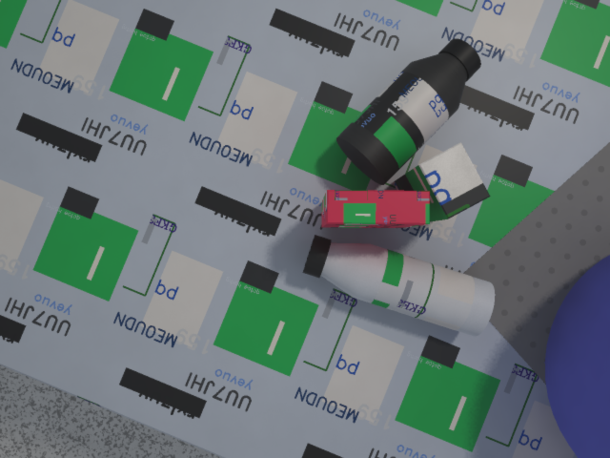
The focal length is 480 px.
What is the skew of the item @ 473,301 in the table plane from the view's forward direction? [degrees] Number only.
70
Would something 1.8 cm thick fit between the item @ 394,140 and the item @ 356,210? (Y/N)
N
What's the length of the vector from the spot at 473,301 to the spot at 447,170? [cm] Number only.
10.2
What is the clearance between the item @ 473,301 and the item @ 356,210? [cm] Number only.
0.7
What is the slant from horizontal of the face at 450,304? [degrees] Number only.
9
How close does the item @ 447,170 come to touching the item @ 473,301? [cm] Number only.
2.6
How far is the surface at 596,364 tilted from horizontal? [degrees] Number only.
85
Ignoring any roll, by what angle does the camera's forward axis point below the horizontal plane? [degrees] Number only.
89
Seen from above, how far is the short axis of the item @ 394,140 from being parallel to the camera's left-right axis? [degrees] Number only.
46
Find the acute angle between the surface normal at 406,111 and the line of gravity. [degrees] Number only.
2
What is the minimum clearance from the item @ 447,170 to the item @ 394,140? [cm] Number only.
0.4
